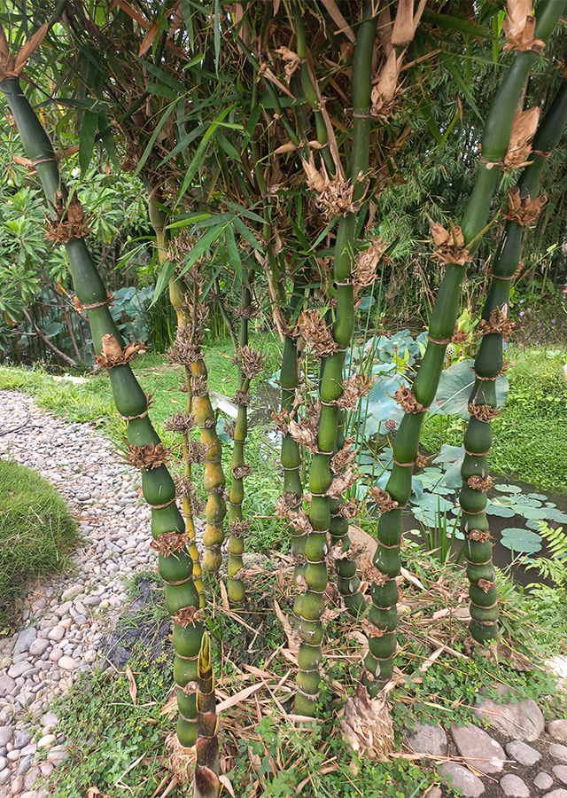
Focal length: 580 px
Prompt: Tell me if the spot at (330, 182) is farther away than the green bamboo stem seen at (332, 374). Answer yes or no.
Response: no

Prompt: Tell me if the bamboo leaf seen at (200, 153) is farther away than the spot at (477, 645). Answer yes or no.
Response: no

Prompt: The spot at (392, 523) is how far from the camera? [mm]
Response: 1500 millimetres

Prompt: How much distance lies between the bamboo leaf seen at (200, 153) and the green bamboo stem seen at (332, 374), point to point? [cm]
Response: 57 centimetres

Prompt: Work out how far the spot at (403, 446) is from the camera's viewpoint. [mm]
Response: 1420 millimetres

